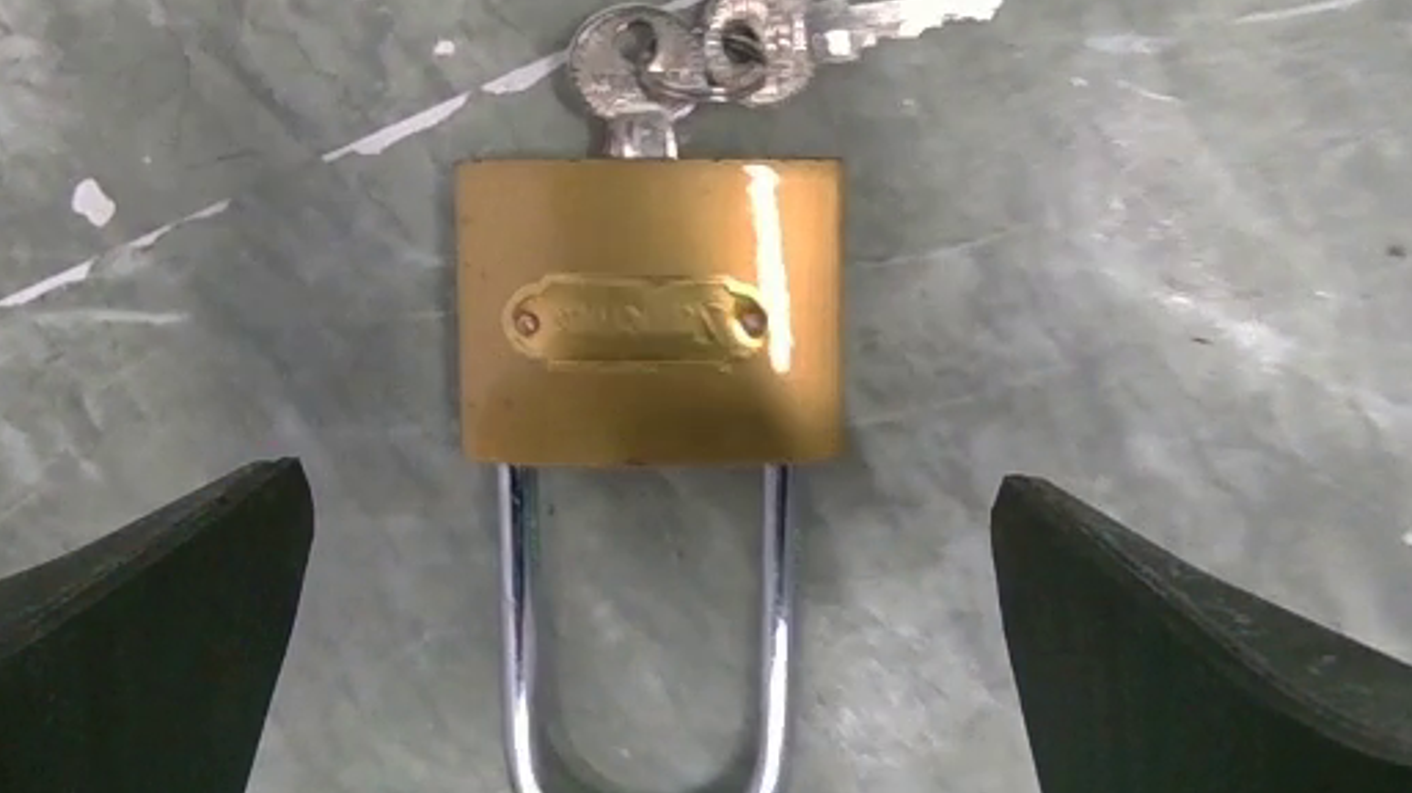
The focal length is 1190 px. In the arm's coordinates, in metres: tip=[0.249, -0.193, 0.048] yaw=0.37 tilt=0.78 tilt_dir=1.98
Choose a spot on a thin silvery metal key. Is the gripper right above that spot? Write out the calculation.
Thin silvery metal key: pixel (777, 28)
Spot straight below the gripper: (664, 460)
Gap right in the picture ~ 0.015 m
Gap up in the picture ~ 0.064 m
Picture right, in the arm's axes = (cos(yaw), sin(yaw)) = (cos(0.37), sin(0.37)) = (0.932, 0.362)
Picture up, in the arm's axes = (-sin(yaw), cos(yaw)) = (-0.362, 0.932)
Move = gap right * picture right + gap up * picture up = 0.015 * (0.932, 0.362) + 0.064 * (-0.362, 0.932) = (-0.009, 0.065) m
Goal = tip + move = (0.249, -0.193) + (-0.009, 0.065) = (0.240, -0.128) m
Length of the move = sqrt((-0.009)**2 + 0.065**2) = 0.066 m
Lined up (within 0.02 m)? 0.066 >= 0.02, so no
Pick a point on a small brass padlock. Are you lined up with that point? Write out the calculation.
Small brass padlock: pixel (648, 262)
Spot straight below the gripper: (664, 460)
Gap right in the picture ~ -0.003 m
Gap up in the picture ~ 0.029 m
Picture right, in the arm's axes = (cos(yaw), sin(yaw)) = (cos(0.37), sin(0.37)) = (0.932, 0.362)
Picture up, in the arm's axes = (-sin(yaw), cos(yaw)) = (-0.362, 0.932)
Move = gap right * picture right + gap up * picture up = -0.003 * (0.932, 0.362) + 0.029 * (-0.362, 0.932) = (-0.013, 0.026) m
Goal = tip + move = (0.249, -0.193) + (-0.013, 0.026) = (0.236, -0.167) m
Length of the move = sqrt((-0.013)**2 + 0.026**2) = 0.029 m
Lined up (within 0.02 m)? 0.029 >= 0.02, so no
